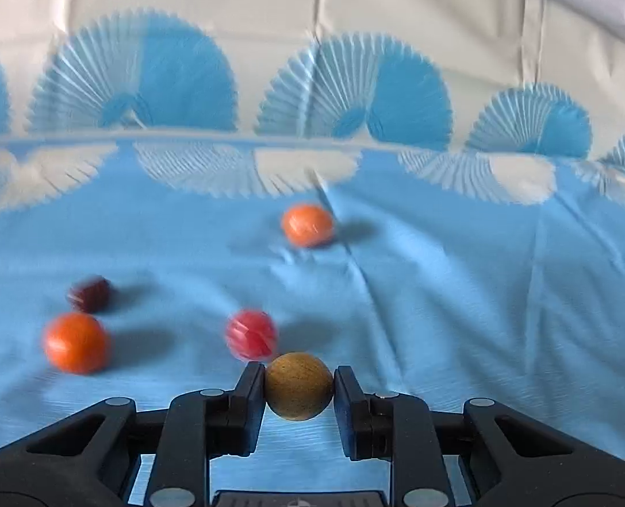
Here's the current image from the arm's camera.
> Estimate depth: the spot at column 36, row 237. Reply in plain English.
The camera is separated from the spot at column 36, row 237 by 12.3 inches.
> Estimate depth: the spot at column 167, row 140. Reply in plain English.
The camera is separated from the spot at column 167, row 140 by 18.8 inches.
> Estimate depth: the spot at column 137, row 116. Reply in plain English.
The camera is separated from the spot at column 137, row 116 by 18.2 inches.
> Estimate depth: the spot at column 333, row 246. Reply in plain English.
The camera is separated from the spot at column 333, row 246 by 13.2 inches.
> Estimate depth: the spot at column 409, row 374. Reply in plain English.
The camera is separated from the spot at column 409, row 374 by 9.1 inches.
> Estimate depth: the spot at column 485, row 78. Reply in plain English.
The camera is separated from the spot at column 485, row 78 by 20.8 inches.
